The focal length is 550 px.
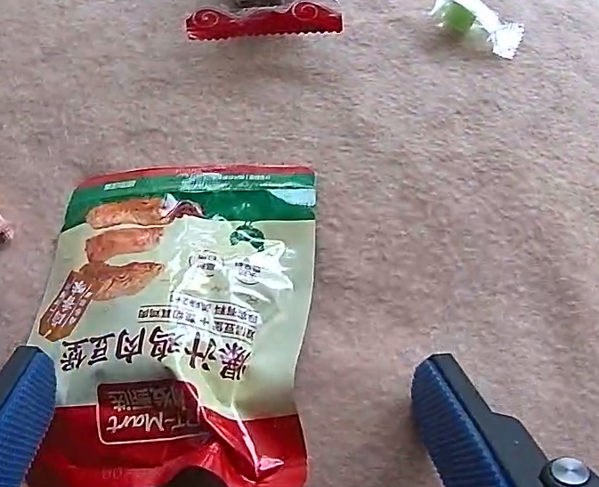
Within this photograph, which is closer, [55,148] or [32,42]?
[55,148]

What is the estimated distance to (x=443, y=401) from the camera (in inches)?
4.15

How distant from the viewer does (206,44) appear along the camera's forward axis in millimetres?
201

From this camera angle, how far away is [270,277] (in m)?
0.14

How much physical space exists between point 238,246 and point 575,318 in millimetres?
95

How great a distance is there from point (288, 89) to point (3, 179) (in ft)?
0.35

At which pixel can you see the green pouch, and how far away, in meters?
(191, 309), 0.127 meters

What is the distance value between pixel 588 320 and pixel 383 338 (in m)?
0.06

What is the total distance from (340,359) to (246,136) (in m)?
0.08

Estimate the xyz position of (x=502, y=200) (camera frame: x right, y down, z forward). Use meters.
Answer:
(0.062, -0.012, 0.158)

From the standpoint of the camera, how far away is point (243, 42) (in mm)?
201

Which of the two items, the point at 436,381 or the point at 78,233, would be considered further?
the point at 78,233

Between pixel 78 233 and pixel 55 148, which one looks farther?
pixel 55 148

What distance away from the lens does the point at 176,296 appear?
0.13 metres

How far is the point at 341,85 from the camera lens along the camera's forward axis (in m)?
0.19

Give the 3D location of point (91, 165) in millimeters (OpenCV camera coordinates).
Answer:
(-69, -26, 172)

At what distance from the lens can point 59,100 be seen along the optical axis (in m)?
0.19

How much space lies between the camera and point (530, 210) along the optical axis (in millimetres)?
156
